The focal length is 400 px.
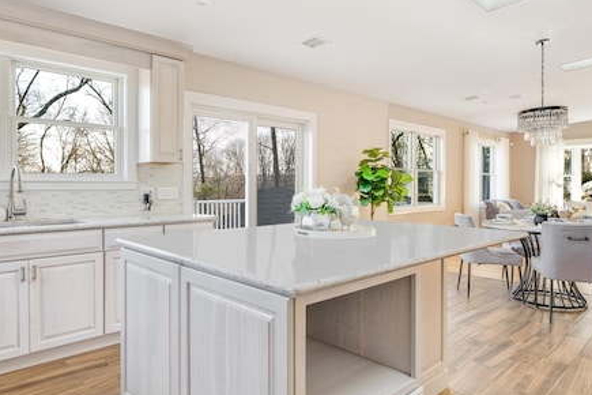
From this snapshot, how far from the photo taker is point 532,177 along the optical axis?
9.72m

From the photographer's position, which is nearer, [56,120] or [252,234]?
[252,234]

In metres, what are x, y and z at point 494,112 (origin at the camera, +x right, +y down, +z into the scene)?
(3.58, -1.52, 7.38)

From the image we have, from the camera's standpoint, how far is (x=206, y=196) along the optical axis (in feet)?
13.8

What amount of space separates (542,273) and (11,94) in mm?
4532

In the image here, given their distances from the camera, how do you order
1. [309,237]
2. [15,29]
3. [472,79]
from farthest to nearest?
1. [472,79]
2. [15,29]
3. [309,237]

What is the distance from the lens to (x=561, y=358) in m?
2.71

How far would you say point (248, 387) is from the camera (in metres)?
1.16

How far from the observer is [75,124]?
10.8 feet

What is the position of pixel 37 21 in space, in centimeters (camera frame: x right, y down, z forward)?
(-189, -128, 286)

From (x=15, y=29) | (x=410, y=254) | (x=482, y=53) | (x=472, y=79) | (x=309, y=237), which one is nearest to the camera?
(x=410, y=254)

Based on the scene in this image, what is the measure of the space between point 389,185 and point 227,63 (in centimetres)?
275

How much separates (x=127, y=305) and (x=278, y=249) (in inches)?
31.4

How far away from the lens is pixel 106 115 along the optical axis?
352 centimetres

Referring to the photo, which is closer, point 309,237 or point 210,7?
point 309,237

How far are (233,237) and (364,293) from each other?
0.67m

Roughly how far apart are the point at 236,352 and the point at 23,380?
77.3 inches

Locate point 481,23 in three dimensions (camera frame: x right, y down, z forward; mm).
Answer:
(1565, -1467, 3490)

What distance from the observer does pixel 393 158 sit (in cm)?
670

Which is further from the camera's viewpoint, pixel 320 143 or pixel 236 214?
pixel 320 143

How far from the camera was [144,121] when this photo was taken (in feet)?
11.5

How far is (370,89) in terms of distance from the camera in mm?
5610

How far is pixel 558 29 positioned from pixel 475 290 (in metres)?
2.66
